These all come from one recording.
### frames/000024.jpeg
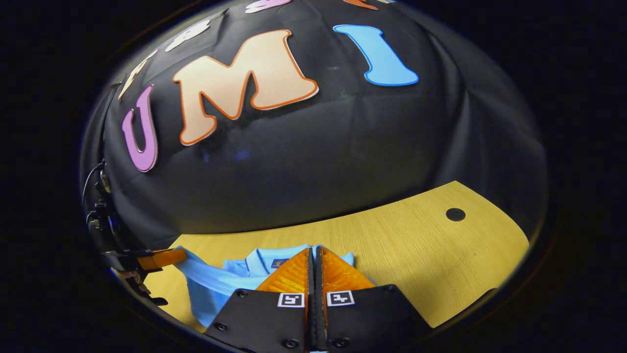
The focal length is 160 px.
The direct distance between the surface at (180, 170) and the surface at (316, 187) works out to 0.381 m.
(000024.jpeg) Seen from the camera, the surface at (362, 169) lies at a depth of 0.361 m.
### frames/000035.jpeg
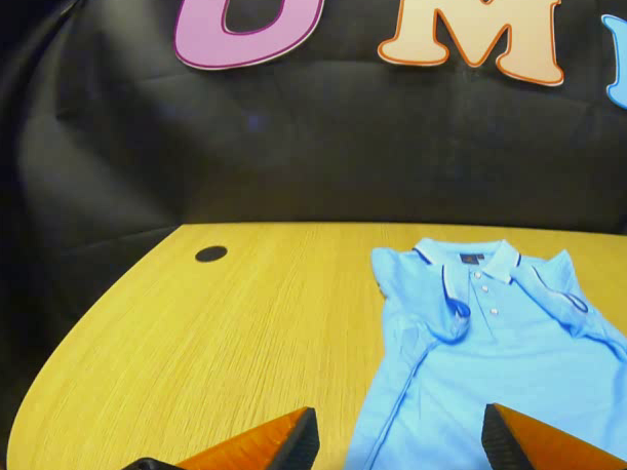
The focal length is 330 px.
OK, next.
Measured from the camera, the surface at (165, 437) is 0.201 m away.
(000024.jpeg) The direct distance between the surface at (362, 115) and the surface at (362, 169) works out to 0.144 m.
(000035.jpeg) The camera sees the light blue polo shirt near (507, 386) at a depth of 0.207 m.
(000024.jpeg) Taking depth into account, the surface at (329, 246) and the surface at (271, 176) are 0.221 m apart.
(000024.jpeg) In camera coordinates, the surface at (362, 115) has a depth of 0.309 m.
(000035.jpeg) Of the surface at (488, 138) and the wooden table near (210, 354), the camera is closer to the wooden table near (210, 354).
